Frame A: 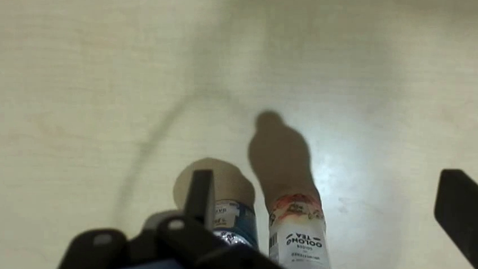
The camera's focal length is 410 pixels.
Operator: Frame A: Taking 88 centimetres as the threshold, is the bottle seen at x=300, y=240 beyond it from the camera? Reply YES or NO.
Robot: NO
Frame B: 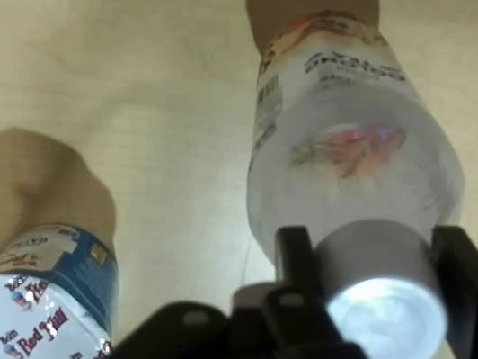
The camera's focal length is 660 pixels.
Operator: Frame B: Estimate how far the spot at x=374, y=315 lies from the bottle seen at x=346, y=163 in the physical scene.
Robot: 5 centimetres
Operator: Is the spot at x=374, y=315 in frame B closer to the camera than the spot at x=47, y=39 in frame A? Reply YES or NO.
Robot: YES
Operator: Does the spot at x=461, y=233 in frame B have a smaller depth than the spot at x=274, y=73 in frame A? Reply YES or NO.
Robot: YES
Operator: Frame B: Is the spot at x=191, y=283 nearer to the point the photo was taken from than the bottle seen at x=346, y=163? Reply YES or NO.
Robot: NO
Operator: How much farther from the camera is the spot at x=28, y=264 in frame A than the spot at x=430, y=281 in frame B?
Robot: 43 centimetres
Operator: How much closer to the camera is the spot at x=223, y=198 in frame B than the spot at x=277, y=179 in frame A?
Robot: 11 centimetres
